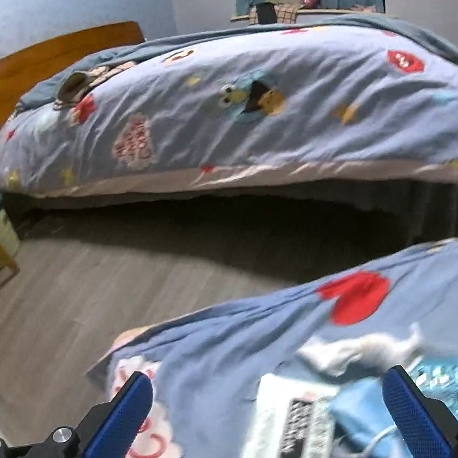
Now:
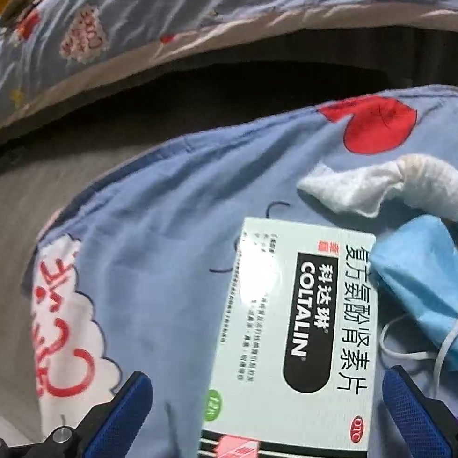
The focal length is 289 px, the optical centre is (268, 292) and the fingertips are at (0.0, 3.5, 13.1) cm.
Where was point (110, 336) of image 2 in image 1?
[178, 429]
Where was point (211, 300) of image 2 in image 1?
[241, 418]
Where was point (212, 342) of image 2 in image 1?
[240, 440]
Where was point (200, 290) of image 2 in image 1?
[236, 410]
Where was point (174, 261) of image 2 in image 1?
[220, 391]
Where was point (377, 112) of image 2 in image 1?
[359, 288]
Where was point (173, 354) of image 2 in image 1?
[218, 445]
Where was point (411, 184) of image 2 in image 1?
[366, 354]
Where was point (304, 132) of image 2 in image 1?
[306, 309]
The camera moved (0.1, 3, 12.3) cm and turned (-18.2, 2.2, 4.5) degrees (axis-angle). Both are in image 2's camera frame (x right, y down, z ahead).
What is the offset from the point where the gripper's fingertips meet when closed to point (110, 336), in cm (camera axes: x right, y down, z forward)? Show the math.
In image 1: (178, 429)
Lens distortion: too large to triangulate
Estimated depth ≈ 14.3 cm
Right of the camera ≈ -8.9 cm
Down from the camera ≈ 2.5 cm
From the fingertips = (right, down, depth) - fingertips = (-8.9, 2.5, 14.3) - (0.0, 3.5, 13.1) = (-8.9, -1.0, 1.2) cm
Between the fingers? no
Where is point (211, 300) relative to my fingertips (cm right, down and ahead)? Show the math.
In image 1: (241, 418)
Lens distortion: large, but it has little effect on this depth
Without the rotation = (241, 418) rotated by (18.2, -2.2, -4.5) degrees = (238, 321)
Disparity in x = 238 - 211 = 27 px
Pixels from centre = 238 - 268 = -30 px
Depth = (focal length × move right - pixels from centre × move ahead) / disparity = (289 × 0.1 - (-30) × 12.3) / 27 = (28.9 - (-369)) / 27 = 397.9 / 27 = 14.7 cm
Right of the camera = (x - centre x) × depth / focal length = (211 - 268) × 14.7 / 289 = -2.9 cm
Down from the camera = (y - centre y) × depth / focal length = (300 - 292) × 14.7 / 289 = 0.4 cm
From the fingertips = (right, down, depth) - fingertips = (-2.9, 0.4, 14.7) - (0.0, 3.5, 13.1) = (-2.9, -3.1, 1.6) cm
Between the fingers? no
